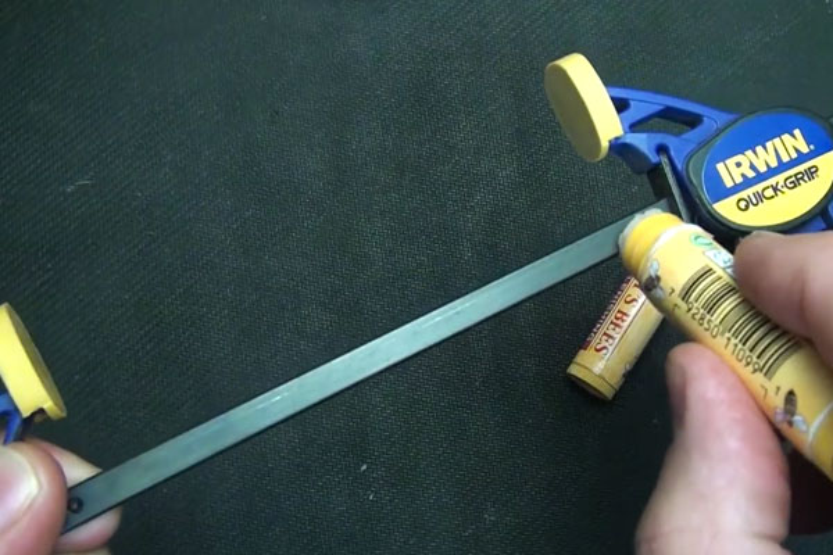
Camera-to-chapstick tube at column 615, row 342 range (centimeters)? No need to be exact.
Roughly 45 cm.
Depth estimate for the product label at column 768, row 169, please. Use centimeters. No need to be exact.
Roughly 34 cm.
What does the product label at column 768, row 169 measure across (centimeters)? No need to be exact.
Roughly 3 cm.
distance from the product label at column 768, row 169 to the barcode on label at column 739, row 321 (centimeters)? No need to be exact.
Roughly 6 cm.
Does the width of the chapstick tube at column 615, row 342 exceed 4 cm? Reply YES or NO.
NO.
